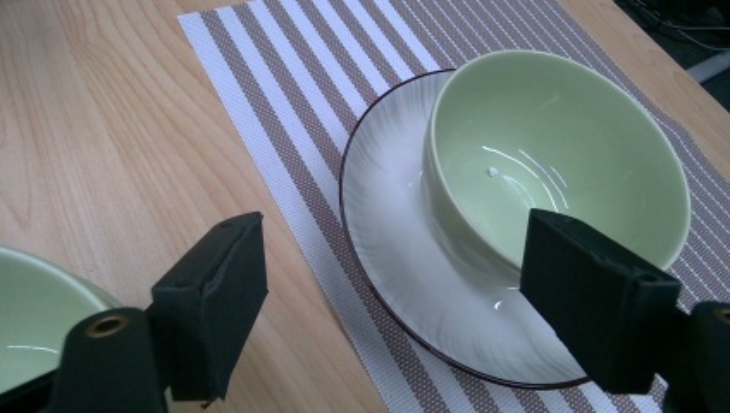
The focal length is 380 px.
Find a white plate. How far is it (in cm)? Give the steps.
Location: (470, 317)
Edges: (375, 103), (500, 383)
Span in pixels = √((500 − 375)² + (383 − 103)²) = 307 px
Physical span ≈ 15.3 cm
Distance = focal length × physical span / span in pixels = 380 × 15.3 / 307 = 18.9 cm
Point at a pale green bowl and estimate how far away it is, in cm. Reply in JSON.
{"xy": [543, 141], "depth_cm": 21.9}
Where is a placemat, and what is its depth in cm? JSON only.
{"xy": [302, 57], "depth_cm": 25.5}
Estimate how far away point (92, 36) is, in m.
0.23
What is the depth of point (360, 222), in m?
0.19
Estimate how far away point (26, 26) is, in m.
0.23
